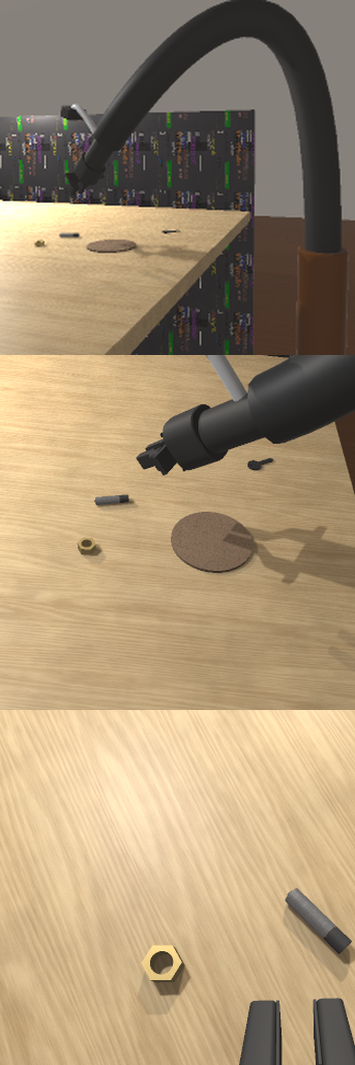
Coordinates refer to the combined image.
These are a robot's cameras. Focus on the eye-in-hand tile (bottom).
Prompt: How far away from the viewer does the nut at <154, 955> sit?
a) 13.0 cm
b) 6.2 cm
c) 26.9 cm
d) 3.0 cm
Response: c

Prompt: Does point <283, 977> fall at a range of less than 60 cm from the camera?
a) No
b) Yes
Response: b

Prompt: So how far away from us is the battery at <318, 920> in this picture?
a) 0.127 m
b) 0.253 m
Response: b

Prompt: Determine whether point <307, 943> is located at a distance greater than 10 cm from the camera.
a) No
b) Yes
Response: b

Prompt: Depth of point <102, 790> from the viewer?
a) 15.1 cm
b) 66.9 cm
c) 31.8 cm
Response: c

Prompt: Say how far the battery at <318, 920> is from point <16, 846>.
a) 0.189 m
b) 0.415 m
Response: a

